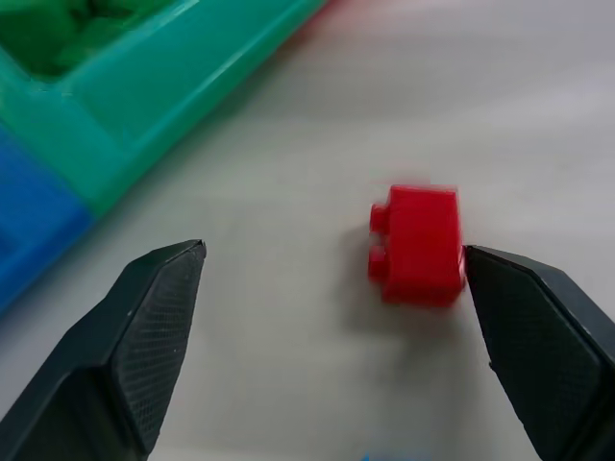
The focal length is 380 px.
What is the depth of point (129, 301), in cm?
6.5
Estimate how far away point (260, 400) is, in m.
0.098
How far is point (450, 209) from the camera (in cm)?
10.6
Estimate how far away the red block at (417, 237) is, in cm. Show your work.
True size ≈ 3.5 cm
Edge pixels: (416, 303), (419, 185)
Size in the image = √((419 − 416)² + (303 − 185)²) = 118 px
Distance = focal length × true size / size in the image = 380 × 3.5 / 118 = 11.3 cm
